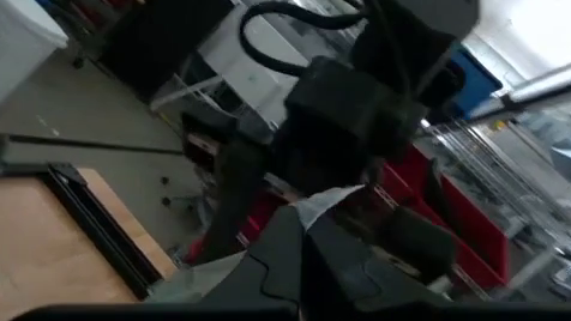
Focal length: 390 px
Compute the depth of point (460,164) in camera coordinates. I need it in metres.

About 4.081 m.

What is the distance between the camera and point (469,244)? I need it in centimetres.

Estimated at 218.4 cm.

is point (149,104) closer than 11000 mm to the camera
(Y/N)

Y

